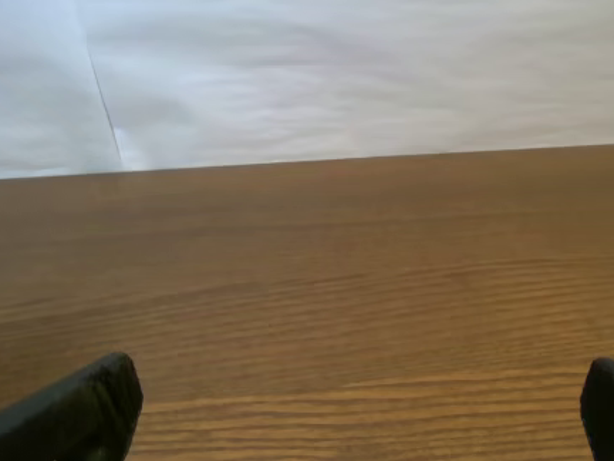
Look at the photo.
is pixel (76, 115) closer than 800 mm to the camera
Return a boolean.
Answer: true
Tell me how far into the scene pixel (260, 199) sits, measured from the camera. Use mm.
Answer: Pixel (260, 199) has a depth from the camera of 546 mm.
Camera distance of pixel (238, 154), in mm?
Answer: The z-distance from the camera to pixel (238, 154) is 629 mm.
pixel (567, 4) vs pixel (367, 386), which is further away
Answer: Measured from the camera, the farther of pixel (567, 4) and pixel (367, 386) is pixel (567, 4).
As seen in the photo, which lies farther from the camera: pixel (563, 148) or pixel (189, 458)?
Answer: As for pixel (563, 148) and pixel (189, 458), the farther away is pixel (563, 148).
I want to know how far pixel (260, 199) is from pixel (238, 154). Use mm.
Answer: As the crow flies, pixel (260, 199) to pixel (238, 154) is 112 mm.
